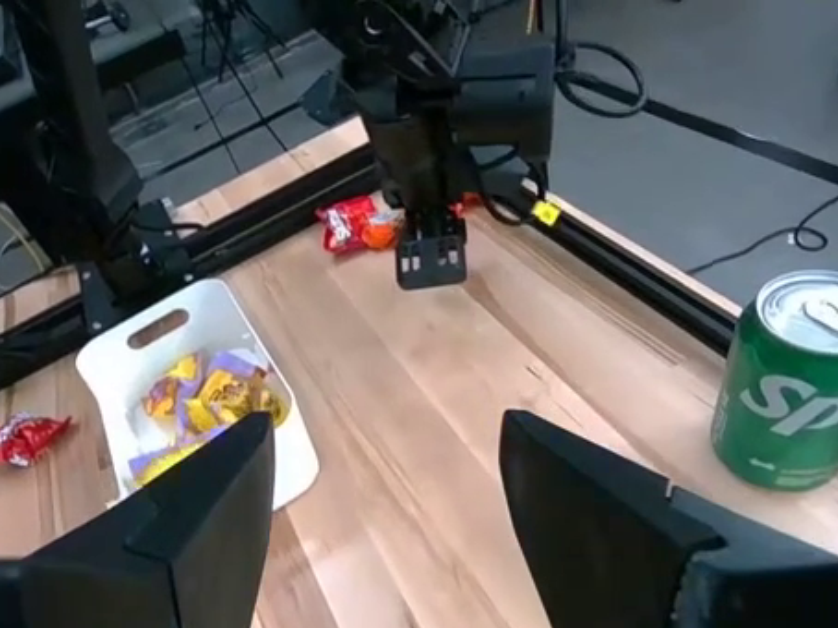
Tell the distance of the fingers tips to the green can.
about 26.1 cm
